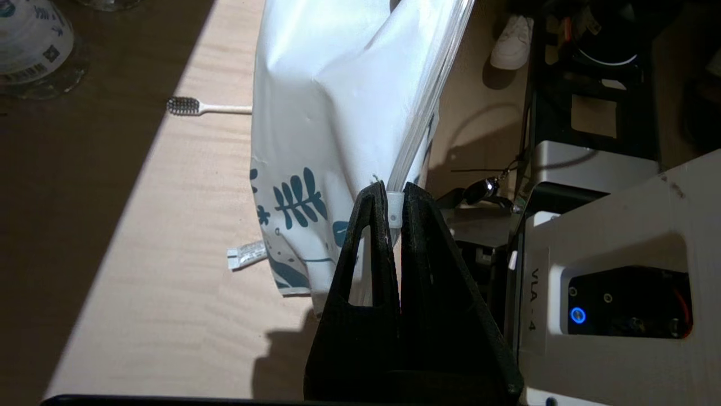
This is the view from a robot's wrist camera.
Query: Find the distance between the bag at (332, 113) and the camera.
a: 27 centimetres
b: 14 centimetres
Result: b: 14 centimetres
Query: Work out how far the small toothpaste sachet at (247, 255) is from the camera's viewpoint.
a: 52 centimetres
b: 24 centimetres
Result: b: 24 centimetres
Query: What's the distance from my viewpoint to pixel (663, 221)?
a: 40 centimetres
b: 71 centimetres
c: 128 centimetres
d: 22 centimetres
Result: d: 22 centimetres
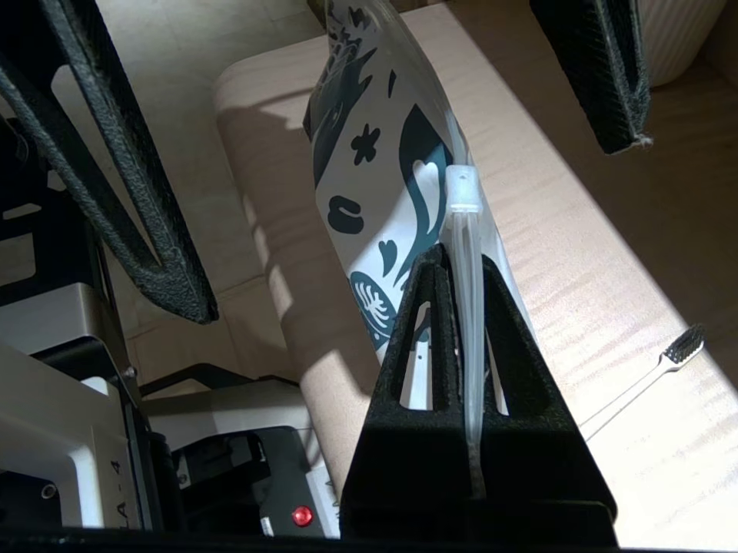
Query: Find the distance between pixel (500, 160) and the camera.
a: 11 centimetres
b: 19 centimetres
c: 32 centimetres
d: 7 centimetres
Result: c: 32 centimetres
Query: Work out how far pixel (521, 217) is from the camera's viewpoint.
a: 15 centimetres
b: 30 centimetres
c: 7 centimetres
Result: b: 30 centimetres
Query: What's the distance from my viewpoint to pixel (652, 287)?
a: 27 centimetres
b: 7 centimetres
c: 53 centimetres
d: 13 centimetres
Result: a: 27 centimetres
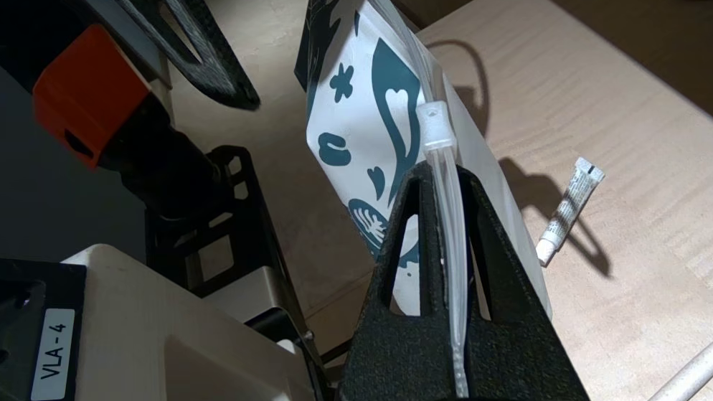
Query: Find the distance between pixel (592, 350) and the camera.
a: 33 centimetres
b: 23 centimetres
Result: b: 23 centimetres
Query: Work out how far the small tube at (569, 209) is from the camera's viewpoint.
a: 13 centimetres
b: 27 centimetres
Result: b: 27 centimetres
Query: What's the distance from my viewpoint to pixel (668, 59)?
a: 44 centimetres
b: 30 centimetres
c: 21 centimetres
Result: b: 30 centimetres
